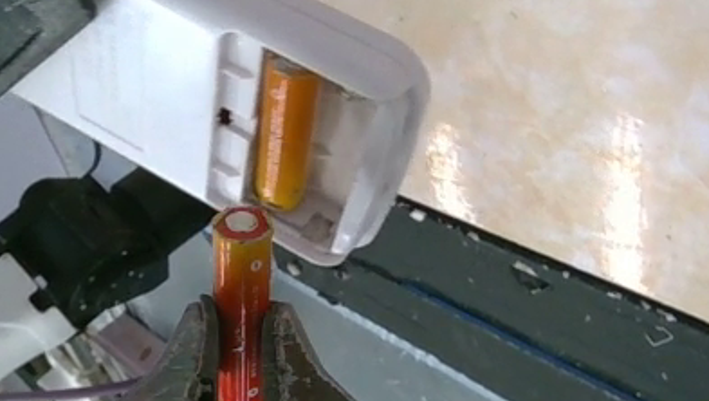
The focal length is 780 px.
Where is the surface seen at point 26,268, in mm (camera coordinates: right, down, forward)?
(-199, 41, 453)

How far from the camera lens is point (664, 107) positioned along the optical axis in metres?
0.275

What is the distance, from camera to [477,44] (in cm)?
31.5

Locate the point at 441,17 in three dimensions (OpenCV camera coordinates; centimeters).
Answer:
(3.4, -7.4, 32.0)

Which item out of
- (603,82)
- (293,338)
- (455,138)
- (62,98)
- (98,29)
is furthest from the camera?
(455,138)

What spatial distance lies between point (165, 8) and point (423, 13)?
20.8cm

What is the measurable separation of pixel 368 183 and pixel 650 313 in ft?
0.771

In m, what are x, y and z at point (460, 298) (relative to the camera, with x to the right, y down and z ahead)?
(0.056, 0.053, 0.429)

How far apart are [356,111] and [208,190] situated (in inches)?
1.71

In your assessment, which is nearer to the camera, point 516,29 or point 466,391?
point 516,29

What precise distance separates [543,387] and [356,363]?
18.2 centimetres

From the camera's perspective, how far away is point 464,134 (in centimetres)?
35.2

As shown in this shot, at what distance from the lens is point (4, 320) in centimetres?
43.9

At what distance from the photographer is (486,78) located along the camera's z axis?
1.059ft

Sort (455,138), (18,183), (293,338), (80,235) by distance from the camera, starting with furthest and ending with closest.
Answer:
(18,183)
(80,235)
(455,138)
(293,338)

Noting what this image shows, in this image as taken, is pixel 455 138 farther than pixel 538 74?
Yes

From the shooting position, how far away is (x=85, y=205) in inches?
18.68

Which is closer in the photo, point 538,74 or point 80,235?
point 538,74

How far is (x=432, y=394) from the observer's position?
51.2 centimetres

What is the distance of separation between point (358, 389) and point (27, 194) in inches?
11.11

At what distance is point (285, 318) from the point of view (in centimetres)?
12.6

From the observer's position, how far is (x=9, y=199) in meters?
0.768

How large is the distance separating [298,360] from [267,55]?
0.169ft
